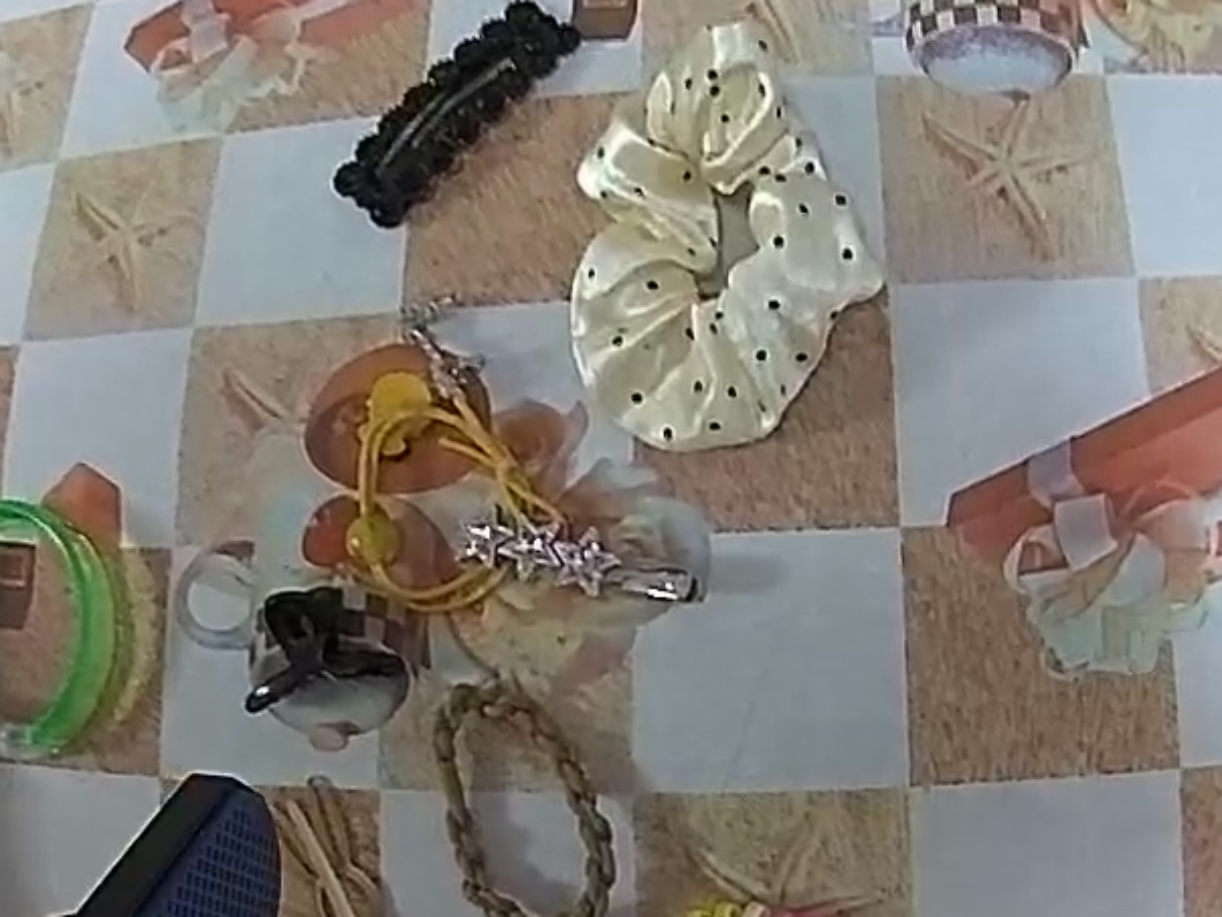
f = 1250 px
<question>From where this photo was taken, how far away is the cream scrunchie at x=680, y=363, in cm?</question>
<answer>31.2</answer>
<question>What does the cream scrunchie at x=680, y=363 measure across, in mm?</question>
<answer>72</answer>
